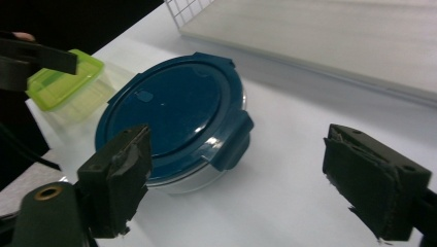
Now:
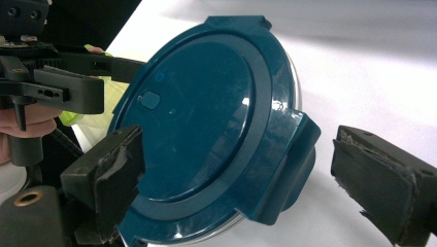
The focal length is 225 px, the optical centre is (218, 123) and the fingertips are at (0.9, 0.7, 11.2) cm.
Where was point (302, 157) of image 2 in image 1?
[242, 137]
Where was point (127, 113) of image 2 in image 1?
[122, 103]
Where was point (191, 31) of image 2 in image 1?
[181, 57]
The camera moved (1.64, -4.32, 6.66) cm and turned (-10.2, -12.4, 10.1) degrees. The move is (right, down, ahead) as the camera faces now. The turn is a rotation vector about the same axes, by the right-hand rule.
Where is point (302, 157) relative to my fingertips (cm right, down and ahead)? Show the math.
Match in image 1: (242, 137)
Lens distortion: small
Without the rotation = (242, 137) rotated by (10.2, 12.4, -10.1) degrees = (292, 87)
Parallax in y = 87 - 157 = -70 px
Pixels from centre = 87 - 123 = -36 px
Depth = (focal length · move down - pixels from centre · move ahead) / parallax = (225 · (-4.32) - (-36) · 6.66) / (-70) = (-972 - (-239.76)) / (-70) = -732.24 / (-70) = 10.5 cm
Right of the camera = (x - centre x) · depth / focal length = (302 - 218) · 10.5 / 225 = 3.9 cm
Down from the camera = (y - centre y) · depth / focal length = (157 - 123) · 10.5 / 225 = 1.6 cm
From the fingertips = (right, down, depth) - fingertips = (3.9, 1.6, 10.5) - (0.9, 0.7, 11.2) = (3.0, 0.9, -0.7) cm
Would closing now pinch that exact spot? maybe
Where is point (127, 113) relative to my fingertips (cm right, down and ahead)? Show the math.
Match in image 1: (122, 103)
Lens distortion: small
Without the rotation = (122, 103) rotated by (10.2, 12.4, -10.1) degrees = (168, 77)
Parallax in x = 168 - 127 = 41 px
Pixels from centre = 168 - 218 = -50 px
Depth = (focal length · move right - pixels from centre · move ahead) / parallax = (225 · 1.64 - (-50) · 6.66) / 41 = (369 - (-333)) / 41 = 702 / 41 = 17.1 cm
Right of the camera = (x - centre x) · depth / focal length = (127 - 218) · 17.1 / 225 = -6.9 cm
Down from the camera = (y - centre y) · depth / focal length = (113 - 123) · 17.1 / 225 = -0.8 cm
From the fingertips = (right, down, depth) - fingertips = (-6.9, -0.8, 17.1) - (0.9, 0.7, 11.2) = (-7.8, -1.5, 5.9) cm
Would closing now pinch that exact spot? no
